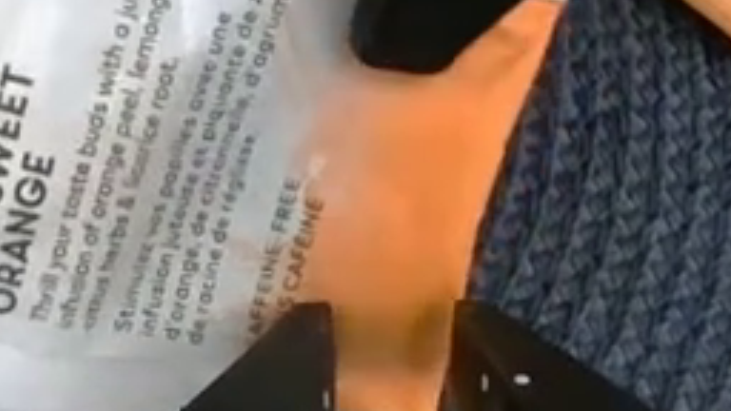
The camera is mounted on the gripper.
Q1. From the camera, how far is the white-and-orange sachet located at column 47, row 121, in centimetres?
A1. 10.1 centimetres

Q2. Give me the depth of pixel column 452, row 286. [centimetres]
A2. 12.2 centimetres

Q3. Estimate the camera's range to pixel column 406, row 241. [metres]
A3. 0.119 metres

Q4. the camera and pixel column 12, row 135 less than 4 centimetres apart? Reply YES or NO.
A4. NO

